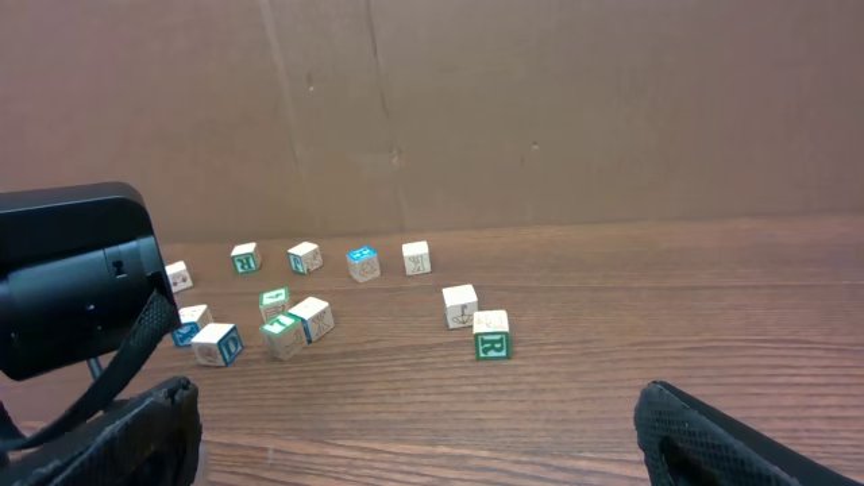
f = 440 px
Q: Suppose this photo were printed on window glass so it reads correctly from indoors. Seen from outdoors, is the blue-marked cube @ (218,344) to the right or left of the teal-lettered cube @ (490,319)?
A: Right.
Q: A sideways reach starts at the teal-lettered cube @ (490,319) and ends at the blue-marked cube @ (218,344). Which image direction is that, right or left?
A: Left.
